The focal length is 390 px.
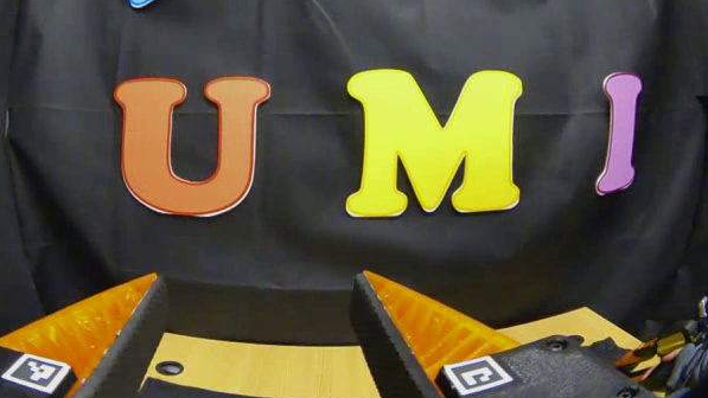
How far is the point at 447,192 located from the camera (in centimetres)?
61.3

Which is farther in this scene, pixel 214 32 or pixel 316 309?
pixel 316 309

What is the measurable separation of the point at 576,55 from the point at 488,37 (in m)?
0.193

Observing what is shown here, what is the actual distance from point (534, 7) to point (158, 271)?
0.861 metres

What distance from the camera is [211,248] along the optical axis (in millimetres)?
595

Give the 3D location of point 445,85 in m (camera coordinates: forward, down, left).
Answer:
(0.573, -0.197, -0.153)

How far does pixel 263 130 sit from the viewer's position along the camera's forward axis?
0.570 metres

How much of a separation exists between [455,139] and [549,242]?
309 millimetres

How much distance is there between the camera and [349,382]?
22.91 inches

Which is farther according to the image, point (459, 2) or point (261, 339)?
point (261, 339)

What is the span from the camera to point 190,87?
21.36 inches

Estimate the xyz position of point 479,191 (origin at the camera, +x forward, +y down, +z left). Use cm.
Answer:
(61.5, -0.7, -21.1)

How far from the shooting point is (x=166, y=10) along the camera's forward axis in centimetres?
50.8

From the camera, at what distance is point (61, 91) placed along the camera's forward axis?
1.634 ft

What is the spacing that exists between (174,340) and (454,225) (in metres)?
0.567

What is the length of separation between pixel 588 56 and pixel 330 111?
510mm

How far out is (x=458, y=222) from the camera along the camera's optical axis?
626 millimetres

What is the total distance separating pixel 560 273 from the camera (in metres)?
0.688

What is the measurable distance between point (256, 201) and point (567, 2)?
70.4cm

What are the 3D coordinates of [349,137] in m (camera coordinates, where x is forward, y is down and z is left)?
(0.581, -0.106, 0.006)
